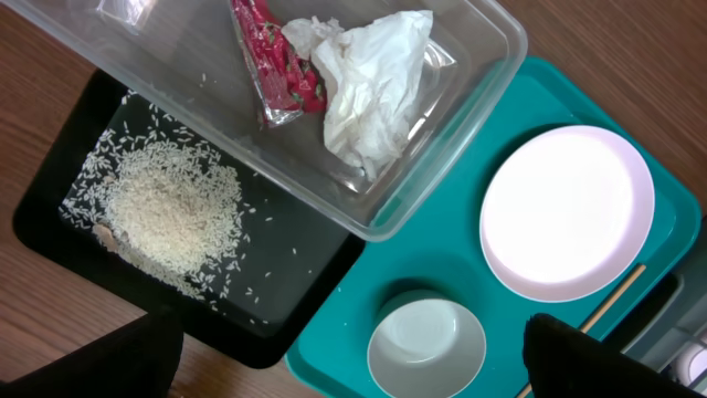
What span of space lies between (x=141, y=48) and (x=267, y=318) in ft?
0.958

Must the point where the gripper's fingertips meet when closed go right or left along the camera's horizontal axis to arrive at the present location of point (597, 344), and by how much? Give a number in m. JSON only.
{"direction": "right", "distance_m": 0.051}

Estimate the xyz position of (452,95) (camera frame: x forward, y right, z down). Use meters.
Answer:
(0.342, 0.093, -0.100)

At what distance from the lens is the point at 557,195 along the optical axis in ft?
1.243

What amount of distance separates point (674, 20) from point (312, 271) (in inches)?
17.38

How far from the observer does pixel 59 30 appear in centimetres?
22.9

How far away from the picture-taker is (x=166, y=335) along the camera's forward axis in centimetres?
8.8

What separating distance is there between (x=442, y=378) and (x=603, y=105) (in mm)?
335

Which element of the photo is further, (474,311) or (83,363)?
(474,311)

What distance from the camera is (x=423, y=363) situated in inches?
16.18

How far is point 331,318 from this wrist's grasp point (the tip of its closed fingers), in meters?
0.316

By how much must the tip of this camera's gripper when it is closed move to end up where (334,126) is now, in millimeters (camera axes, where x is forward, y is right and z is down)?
(219, -17, -98)

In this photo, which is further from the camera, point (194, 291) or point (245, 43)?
point (194, 291)

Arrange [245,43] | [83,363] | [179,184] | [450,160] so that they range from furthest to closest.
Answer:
[179,184]
[245,43]
[450,160]
[83,363]

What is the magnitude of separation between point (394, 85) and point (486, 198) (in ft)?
0.484

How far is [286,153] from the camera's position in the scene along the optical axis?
1.142ft

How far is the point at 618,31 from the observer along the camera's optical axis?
34.9cm

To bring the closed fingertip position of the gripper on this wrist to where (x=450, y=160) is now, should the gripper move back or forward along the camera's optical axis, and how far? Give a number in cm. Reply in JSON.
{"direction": "forward", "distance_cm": 16.3}

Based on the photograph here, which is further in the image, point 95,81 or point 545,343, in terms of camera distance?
point 95,81

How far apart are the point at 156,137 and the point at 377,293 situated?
273mm

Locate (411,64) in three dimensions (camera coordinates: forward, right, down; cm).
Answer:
(30.0, 4.7, -11.4)

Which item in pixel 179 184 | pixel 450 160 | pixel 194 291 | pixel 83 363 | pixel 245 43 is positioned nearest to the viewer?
pixel 83 363

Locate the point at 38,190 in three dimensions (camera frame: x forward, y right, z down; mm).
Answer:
(323, -288, -9)

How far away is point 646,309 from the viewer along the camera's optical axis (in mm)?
403

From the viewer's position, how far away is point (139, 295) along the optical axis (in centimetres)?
35.9

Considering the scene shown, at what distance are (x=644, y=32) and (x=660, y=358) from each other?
332 millimetres

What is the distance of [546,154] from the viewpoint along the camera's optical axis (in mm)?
366
